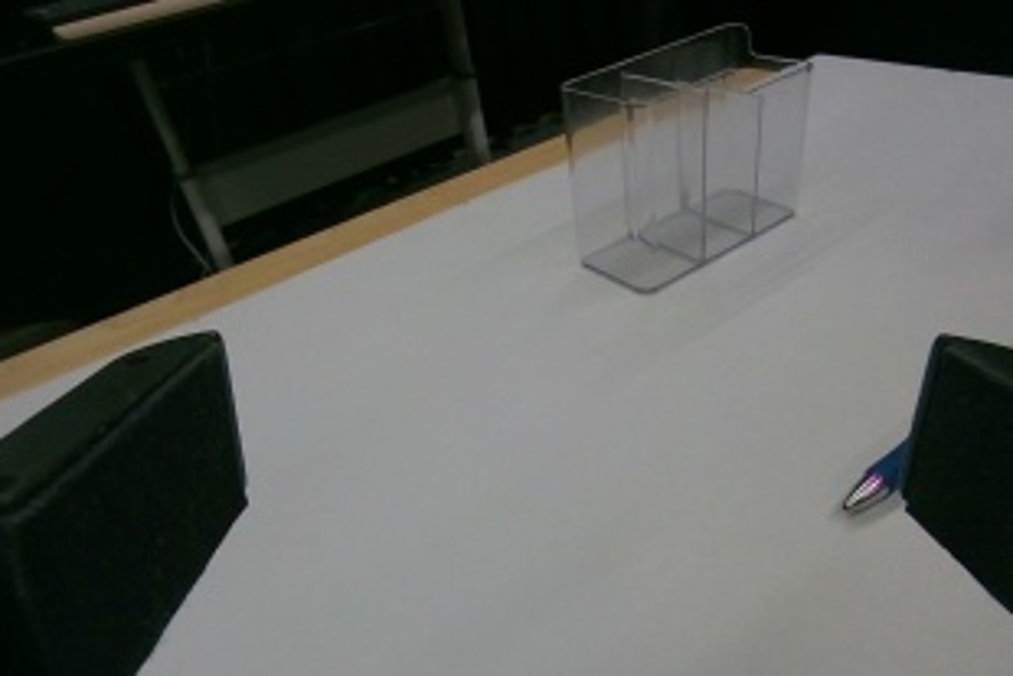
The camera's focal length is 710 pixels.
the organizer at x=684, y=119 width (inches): 4.8
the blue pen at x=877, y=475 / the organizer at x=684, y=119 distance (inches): 7.6
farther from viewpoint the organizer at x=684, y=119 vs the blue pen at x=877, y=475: organizer
